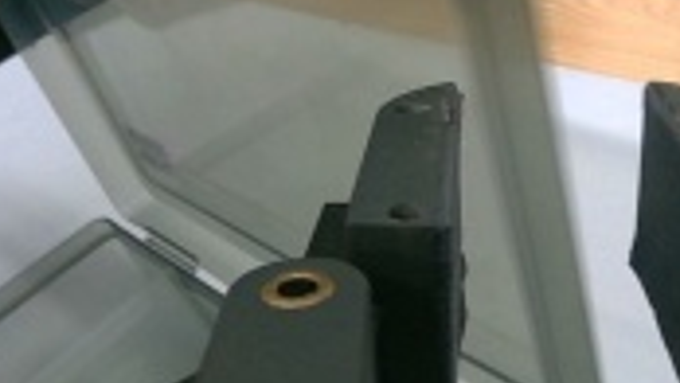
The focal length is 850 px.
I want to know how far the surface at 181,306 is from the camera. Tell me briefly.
27.9 centimeters from the camera.

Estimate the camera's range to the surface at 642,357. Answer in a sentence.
I'd say 23.2 centimeters.

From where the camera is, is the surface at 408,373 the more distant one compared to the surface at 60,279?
No

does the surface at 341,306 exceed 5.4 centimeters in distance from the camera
Yes

